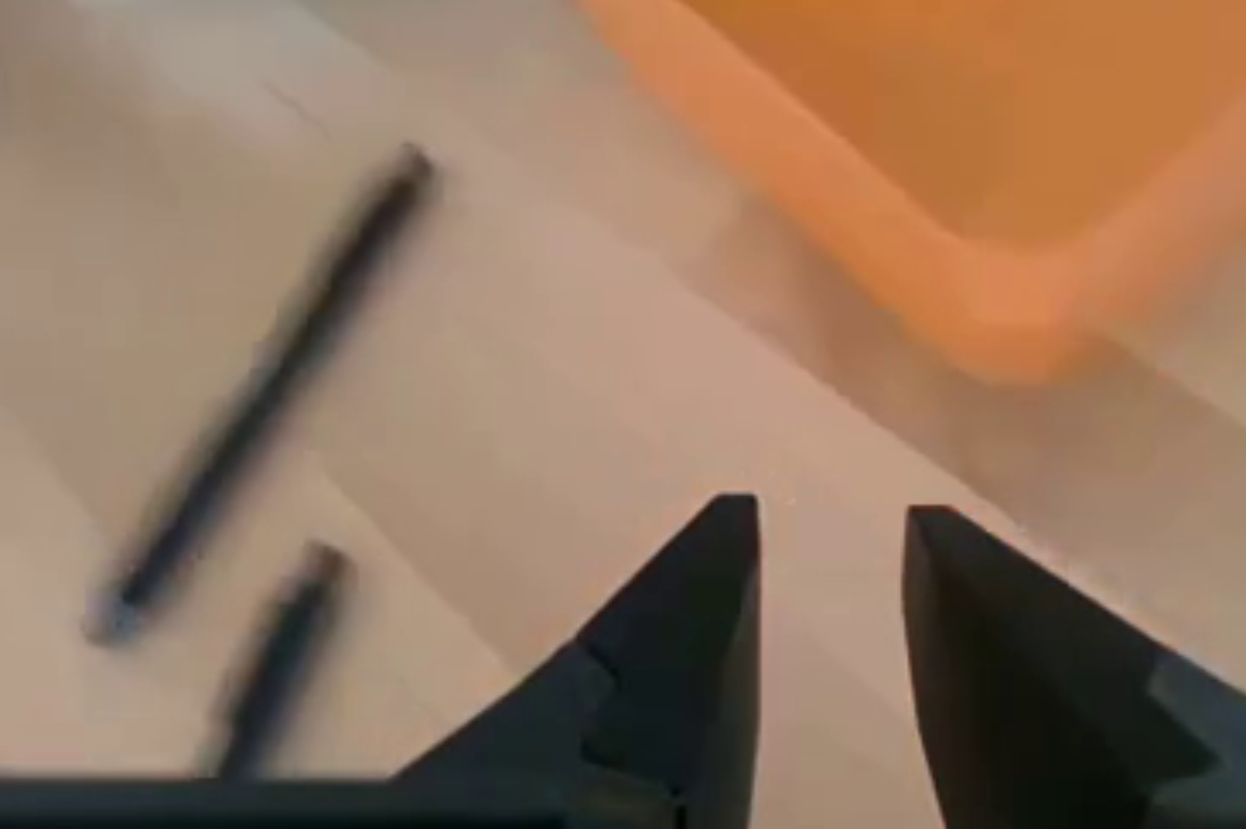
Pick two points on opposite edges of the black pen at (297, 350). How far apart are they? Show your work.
Physical size ≈ 14.5 cm
Edges: (101, 644), (425, 159)
Apparent size = √((425 - 101)² + (644 - 159)²) = 583 px
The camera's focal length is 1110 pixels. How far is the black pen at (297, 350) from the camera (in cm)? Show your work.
Depth = focal length × physical size / apparent size = 1110 × 14.5 / 583 = 27.6 cm
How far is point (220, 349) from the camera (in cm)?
29.0
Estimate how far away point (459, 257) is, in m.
0.29
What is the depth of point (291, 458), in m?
0.27
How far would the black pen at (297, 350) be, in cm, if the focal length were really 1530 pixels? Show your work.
Depth = focal length × physical size / apparent size = 1530 × 14.5 / 583 = 38.1 cm
